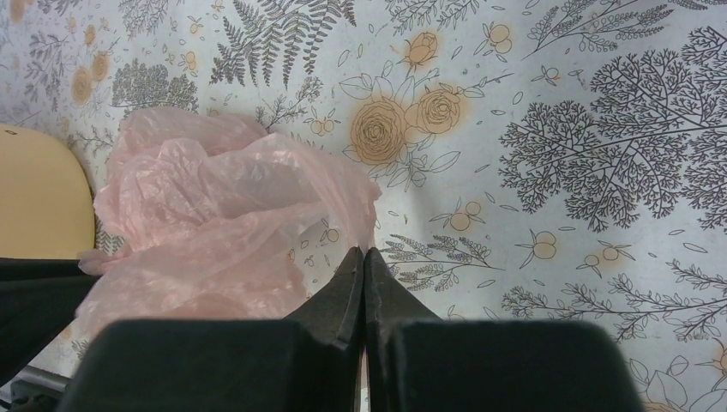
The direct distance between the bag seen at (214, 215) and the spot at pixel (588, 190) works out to 20.4 cm.
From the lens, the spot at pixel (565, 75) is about 19.0 cm away.
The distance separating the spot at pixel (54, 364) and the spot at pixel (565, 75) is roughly 61.8 cm.
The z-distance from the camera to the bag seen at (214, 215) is 21.6 cm.
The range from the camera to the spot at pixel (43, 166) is 36.5 cm.
